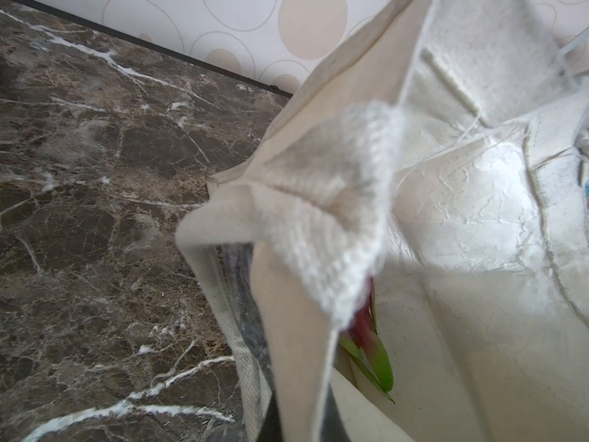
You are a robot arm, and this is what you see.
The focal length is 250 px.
> The spot at (456,260) to the spot at (176,396), how far in cm? Just the number.
30.5
> Tell me how far into the scene the spot at (508,65) sits, measured from the camera. Answer in cm. Just the number.
8.2
> I'd like the distance from the camera to the spot at (385,307). Answer in cm. Just the number.
29.8
> If I'm looking through this camera, how far away is the spot at (431,233) in cm? Just the number.
25.8
